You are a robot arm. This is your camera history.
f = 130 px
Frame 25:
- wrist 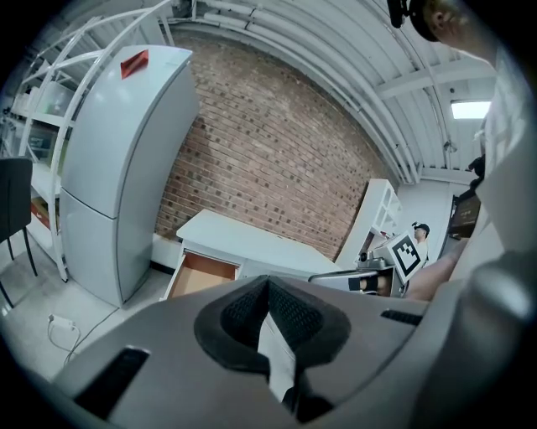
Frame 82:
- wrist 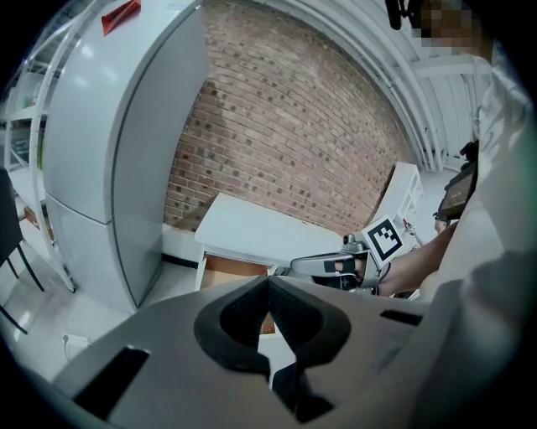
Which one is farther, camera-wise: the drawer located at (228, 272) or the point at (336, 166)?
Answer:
the point at (336, 166)
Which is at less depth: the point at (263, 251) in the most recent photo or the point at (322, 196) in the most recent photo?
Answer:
the point at (263, 251) in the most recent photo
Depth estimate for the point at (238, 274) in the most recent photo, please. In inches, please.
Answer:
about 22.7 in
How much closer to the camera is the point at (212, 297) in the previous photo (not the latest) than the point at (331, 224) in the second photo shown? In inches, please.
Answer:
48.8 in
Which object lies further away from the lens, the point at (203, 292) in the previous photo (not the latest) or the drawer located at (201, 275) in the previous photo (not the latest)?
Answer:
the drawer located at (201, 275) in the previous photo (not the latest)
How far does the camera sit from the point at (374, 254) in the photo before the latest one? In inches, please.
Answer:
about 7.6 in
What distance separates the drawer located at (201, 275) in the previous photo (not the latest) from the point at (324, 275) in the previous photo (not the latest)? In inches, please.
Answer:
about 26.7 in
